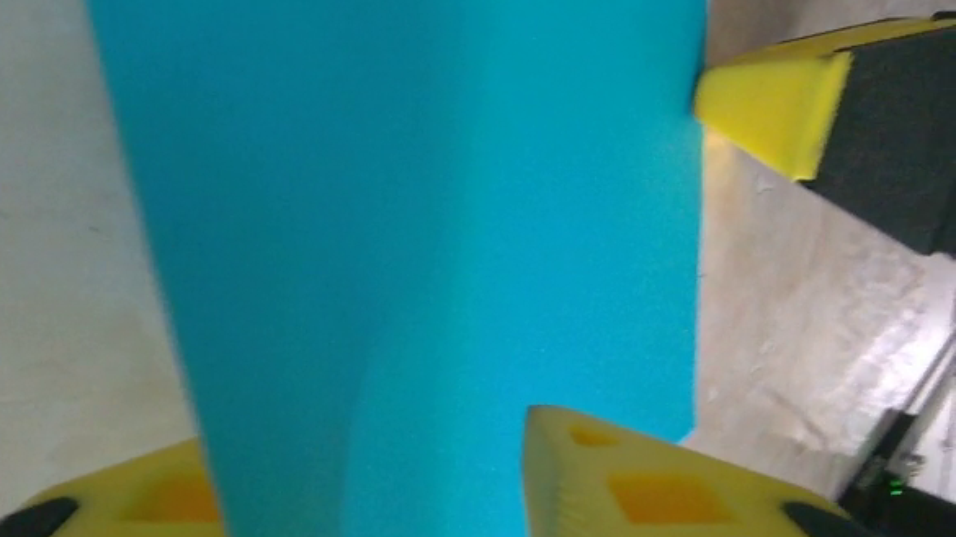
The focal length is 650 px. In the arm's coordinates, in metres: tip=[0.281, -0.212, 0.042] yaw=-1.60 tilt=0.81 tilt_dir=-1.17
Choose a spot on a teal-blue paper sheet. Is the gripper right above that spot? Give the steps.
Teal-blue paper sheet: at (397, 33)
Going straight down, the gripper lands at: (325, 380)
Gap right in the image ≈ 0.015 m
Gap up in the image ≈ 0.059 m
Image right, in the arm's axes = (cos(yaw), sin(yaw)) = (cos(-1.60), sin(-1.60)) = (-0.029, -1.000)
Image up, in the arm's axes = (-sin(yaw), cos(yaw)) = (1.000, -0.029)
Move = gap right * image right + gap up * image up = 0.015 * (-0.029, -1.000) + 0.059 * (1.000, -0.029) = (0.059, -0.017) m
New position = tip + move = (0.281, -0.212) + (0.059, -0.017) = (0.340, -0.229) m
Distance to move = sqrt(0.059^2 + (-0.017)^2) = 0.061 m
Lined up (within 0.02 m)? 0.061 >= 0.02, so no
